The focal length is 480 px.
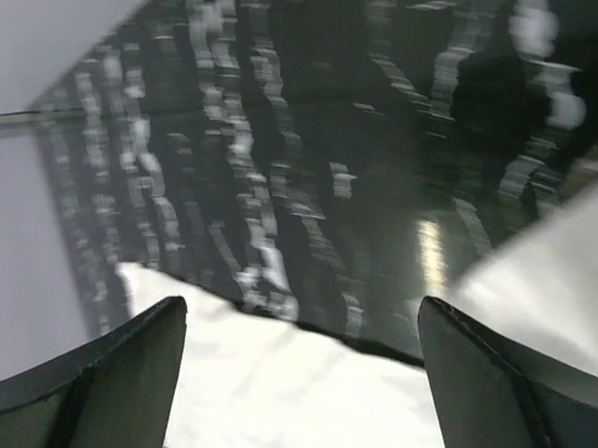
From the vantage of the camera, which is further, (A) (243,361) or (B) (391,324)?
(A) (243,361)

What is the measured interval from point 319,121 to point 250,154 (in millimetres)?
63

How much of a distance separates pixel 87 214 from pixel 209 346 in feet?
0.898

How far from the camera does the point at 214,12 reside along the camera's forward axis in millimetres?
270

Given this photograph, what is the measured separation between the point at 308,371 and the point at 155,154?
0.675ft

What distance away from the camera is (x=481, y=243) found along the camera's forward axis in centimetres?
17.4

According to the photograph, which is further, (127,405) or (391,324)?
(391,324)

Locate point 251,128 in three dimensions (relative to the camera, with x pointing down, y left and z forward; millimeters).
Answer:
(-53, 26, 268)

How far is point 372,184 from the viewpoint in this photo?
0.210m

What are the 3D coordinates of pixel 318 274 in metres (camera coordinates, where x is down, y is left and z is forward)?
(0.027, -0.010, 0.253)

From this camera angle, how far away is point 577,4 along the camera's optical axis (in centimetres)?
13.4

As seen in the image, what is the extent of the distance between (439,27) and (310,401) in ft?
0.700

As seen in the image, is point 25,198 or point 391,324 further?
point 25,198

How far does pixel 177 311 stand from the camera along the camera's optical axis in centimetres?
13.7

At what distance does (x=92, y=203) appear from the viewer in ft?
1.739

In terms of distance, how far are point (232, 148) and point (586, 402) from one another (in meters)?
0.247

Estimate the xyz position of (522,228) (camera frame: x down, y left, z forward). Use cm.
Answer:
(0.2, -7.6, 16.1)

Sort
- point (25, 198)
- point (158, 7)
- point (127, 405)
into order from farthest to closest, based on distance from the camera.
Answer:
point (25, 198)
point (158, 7)
point (127, 405)

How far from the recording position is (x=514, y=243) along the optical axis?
0.165m

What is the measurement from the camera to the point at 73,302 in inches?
29.30

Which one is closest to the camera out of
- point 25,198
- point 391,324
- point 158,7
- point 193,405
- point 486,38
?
point 486,38

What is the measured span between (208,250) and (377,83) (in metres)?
0.193

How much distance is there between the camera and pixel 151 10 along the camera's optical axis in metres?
0.325
